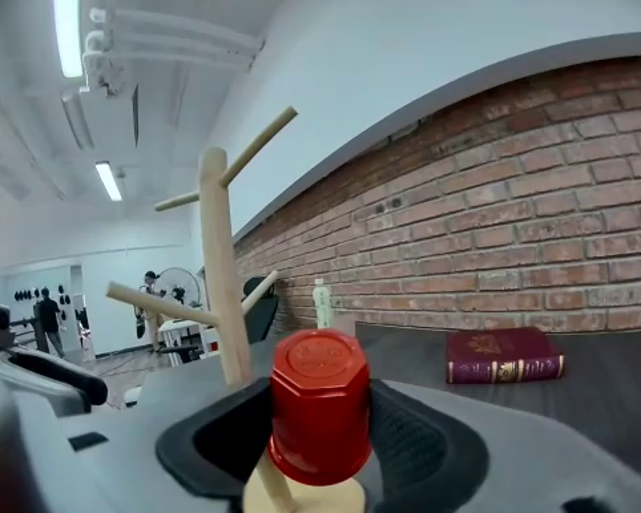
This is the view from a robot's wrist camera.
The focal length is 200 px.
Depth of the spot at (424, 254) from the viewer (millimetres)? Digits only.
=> 613
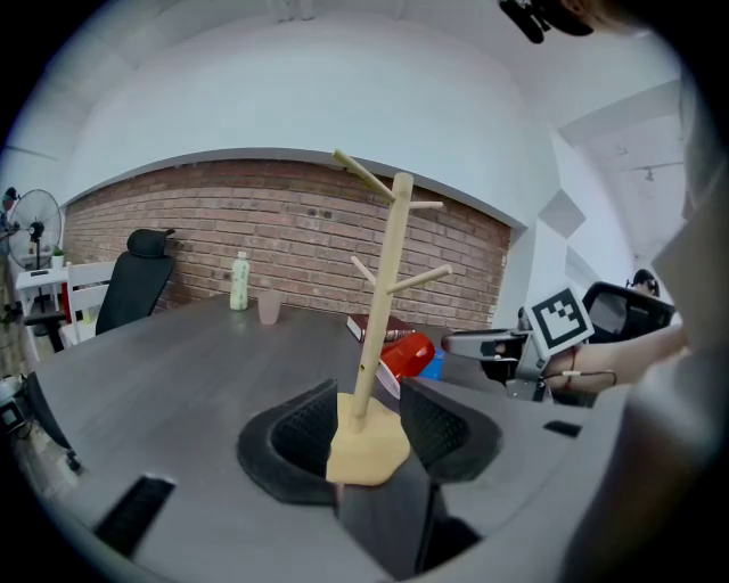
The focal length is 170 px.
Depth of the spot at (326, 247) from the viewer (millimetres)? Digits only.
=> 763
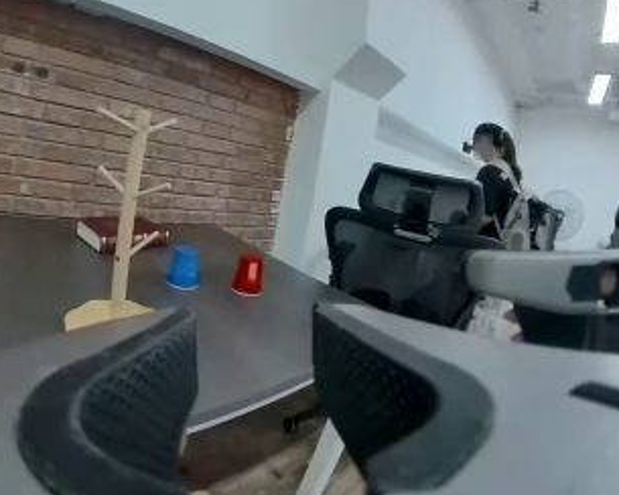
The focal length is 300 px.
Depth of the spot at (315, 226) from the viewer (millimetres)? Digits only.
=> 1392
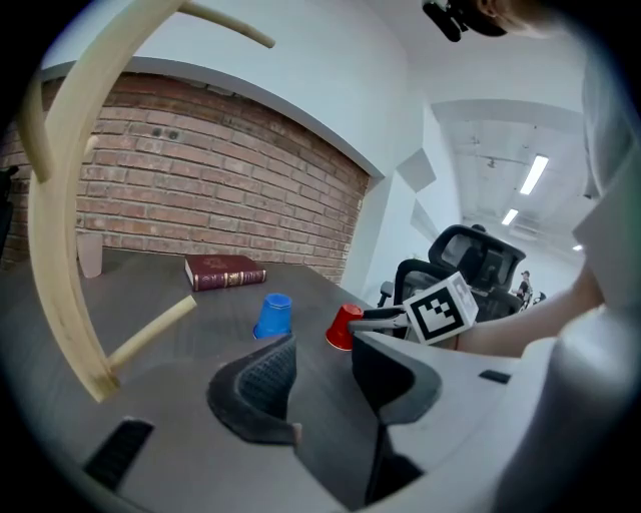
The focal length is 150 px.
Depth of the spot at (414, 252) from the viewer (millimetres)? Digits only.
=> 1903
